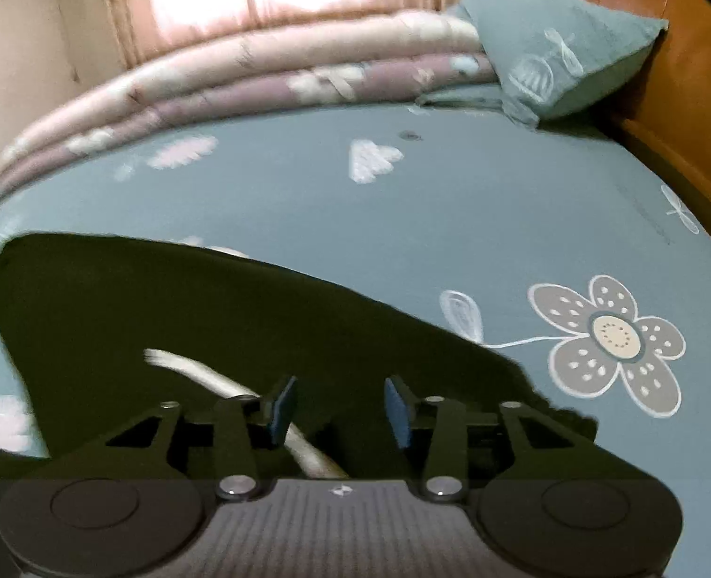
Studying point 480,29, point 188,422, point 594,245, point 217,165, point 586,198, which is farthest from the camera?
point 480,29

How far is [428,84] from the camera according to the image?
0.657 meters

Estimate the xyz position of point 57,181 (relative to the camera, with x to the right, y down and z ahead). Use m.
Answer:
(-0.807, -0.306, 0.664)

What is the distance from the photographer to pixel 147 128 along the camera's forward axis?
73.4 cm

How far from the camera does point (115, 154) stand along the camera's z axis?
2.286 ft

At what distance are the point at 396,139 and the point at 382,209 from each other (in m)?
0.217

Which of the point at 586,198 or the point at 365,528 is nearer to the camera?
the point at 365,528

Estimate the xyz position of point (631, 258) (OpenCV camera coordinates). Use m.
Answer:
(0.294, -0.036, 0.287)

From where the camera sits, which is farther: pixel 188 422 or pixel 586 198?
pixel 586 198

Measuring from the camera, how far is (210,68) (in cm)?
65.5

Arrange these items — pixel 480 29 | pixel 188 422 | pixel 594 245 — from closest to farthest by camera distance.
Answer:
pixel 188 422, pixel 594 245, pixel 480 29

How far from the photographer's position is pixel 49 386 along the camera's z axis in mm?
215

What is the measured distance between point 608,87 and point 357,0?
69.93 inches

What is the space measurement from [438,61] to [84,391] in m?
0.826

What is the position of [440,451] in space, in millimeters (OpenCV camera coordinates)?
(19, 35, 69)

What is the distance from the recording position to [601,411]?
182 millimetres

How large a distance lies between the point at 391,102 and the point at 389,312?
63.2cm

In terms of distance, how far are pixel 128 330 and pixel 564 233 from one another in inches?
16.97

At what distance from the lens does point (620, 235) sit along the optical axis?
0.314m

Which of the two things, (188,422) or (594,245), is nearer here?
(188,422)

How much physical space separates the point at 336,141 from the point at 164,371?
43.5 centimetres

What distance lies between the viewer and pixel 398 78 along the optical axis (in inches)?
25.86

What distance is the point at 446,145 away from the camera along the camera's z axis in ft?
1.592
